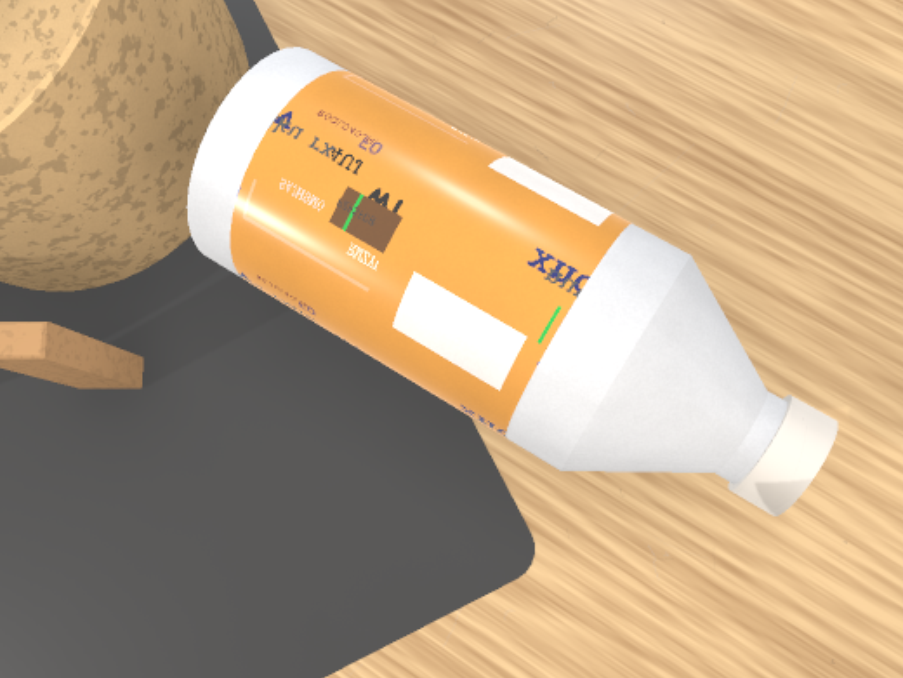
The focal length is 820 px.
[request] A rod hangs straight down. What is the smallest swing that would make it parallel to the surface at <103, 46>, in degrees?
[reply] About 0 deg.
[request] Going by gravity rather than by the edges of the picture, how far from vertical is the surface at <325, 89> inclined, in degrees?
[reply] About 56 deg.
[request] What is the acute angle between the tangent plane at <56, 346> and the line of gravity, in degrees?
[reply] About 0 deg.
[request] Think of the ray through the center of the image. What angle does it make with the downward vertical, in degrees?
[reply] About 14 deg.
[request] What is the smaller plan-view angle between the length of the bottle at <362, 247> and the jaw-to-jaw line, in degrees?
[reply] About 33 deg.
